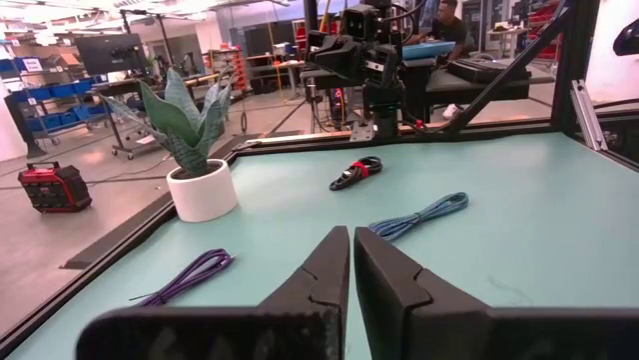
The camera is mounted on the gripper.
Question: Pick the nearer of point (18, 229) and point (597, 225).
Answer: point (597, 225)

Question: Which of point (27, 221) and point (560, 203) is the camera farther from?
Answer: point (27, 221)

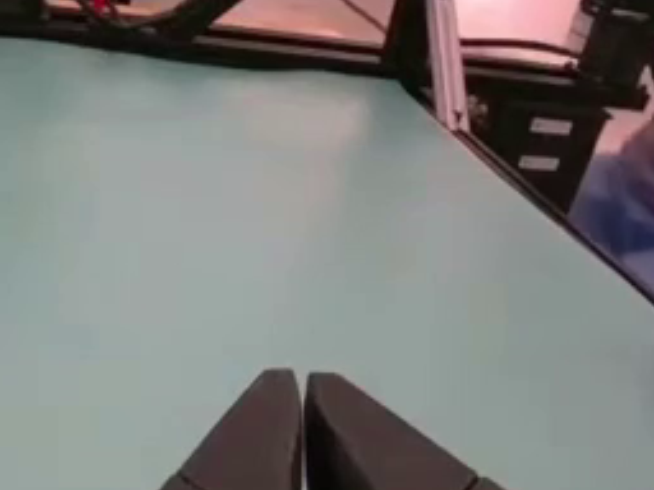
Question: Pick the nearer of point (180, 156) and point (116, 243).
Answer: point (116, 243)

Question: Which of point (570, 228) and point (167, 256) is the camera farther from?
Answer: point (570, 228)

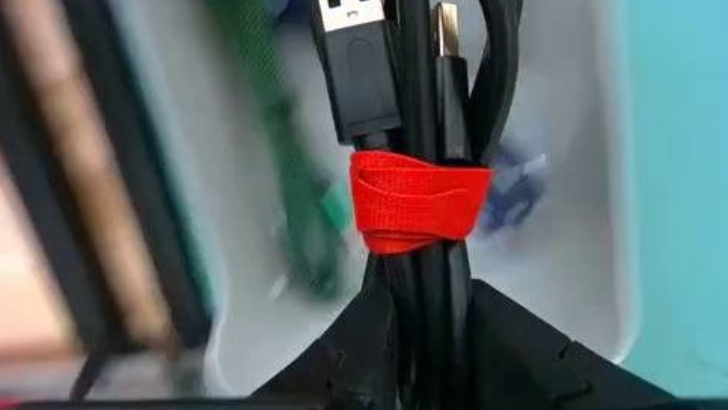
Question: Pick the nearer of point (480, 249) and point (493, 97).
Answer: point (493, 97)

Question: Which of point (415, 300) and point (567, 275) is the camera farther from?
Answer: point (567, 275)

